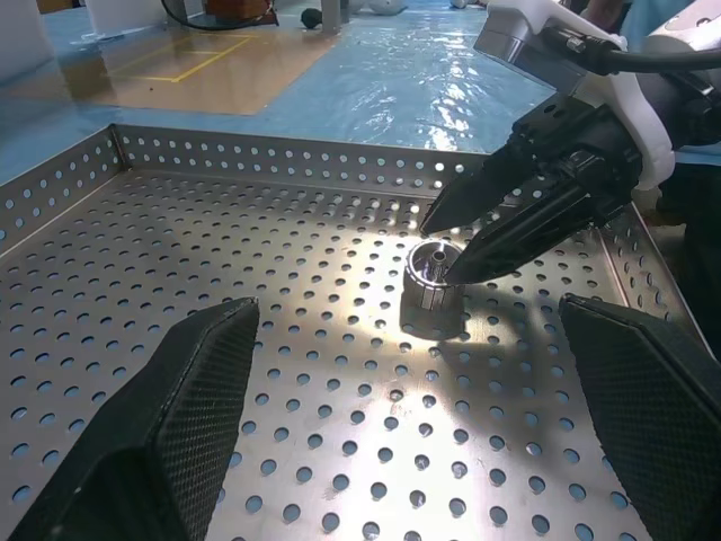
sensor-to-spot at pixel (623,125) distance (m) ... 0.191
viewer distance to the spot at pixel (543,443) (m) ... 0.179
closer: the spot at pixel (679,420) or the spot at pixel (227,30) ... spot at pixel (679,420)
camera depth of the spot at pixel (243,389) (m) ... 0.092
